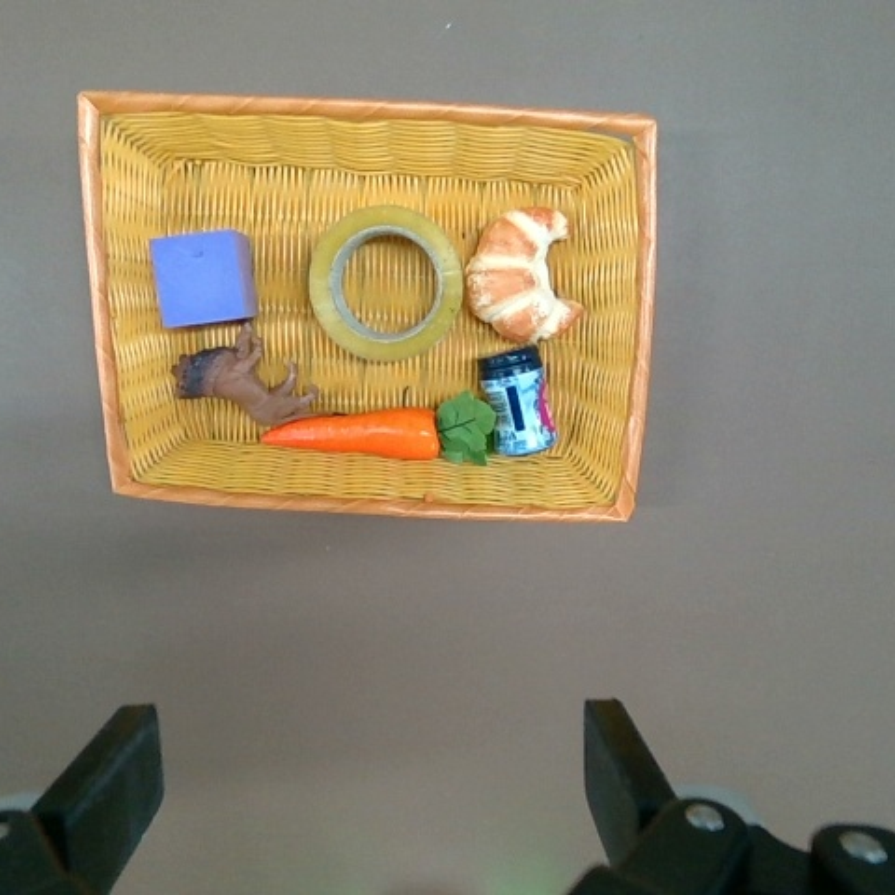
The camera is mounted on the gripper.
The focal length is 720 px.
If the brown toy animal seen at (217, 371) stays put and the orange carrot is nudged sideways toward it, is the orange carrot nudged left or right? Left.
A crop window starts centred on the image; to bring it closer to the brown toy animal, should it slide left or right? Left.
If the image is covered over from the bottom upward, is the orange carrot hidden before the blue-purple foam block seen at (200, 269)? Yes.
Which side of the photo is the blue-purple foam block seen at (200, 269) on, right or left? Left.
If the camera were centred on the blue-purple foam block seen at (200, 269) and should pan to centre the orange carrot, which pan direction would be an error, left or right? Left.
